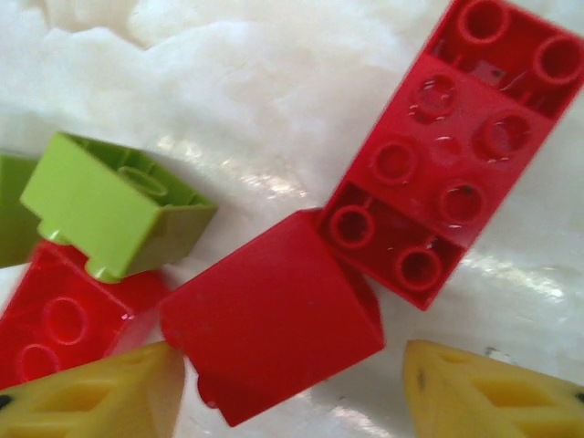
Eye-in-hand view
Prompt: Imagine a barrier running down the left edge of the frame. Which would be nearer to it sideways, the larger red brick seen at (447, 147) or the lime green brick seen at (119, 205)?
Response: The lime green brick

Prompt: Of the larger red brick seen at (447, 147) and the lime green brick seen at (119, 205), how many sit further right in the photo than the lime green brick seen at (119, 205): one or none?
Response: One

